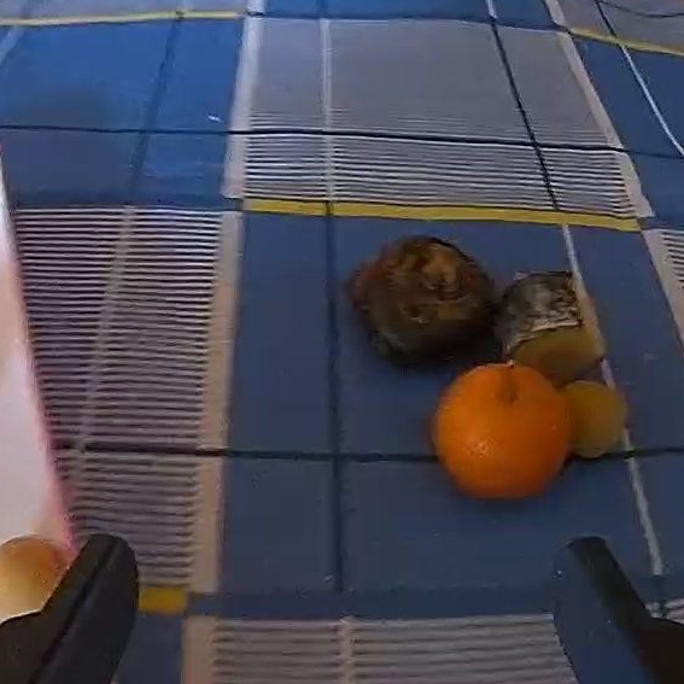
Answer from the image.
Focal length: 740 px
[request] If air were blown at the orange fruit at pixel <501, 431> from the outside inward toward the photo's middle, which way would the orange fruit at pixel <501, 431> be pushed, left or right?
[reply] left
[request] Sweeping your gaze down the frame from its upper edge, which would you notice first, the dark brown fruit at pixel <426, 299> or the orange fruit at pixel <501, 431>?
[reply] the dark brown fruit
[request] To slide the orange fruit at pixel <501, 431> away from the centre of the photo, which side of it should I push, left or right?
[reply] left
